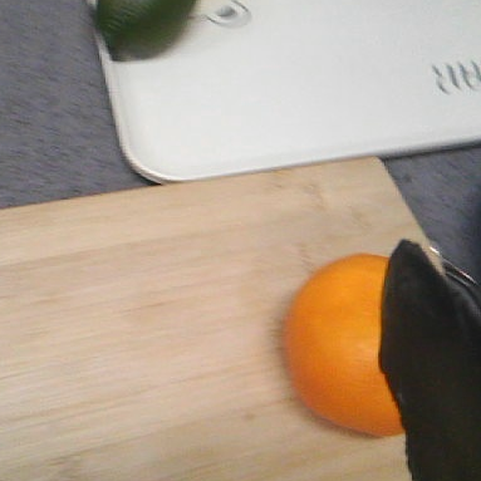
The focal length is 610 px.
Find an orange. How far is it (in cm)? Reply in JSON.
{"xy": [333, 325], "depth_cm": 25.3}
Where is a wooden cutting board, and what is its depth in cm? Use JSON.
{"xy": [118, 378], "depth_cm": 27.3}
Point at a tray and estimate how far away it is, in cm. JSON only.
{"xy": [347, 43], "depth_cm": 47.4}
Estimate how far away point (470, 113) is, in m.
0.430
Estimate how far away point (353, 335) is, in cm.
24.8
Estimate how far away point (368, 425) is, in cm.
24.6
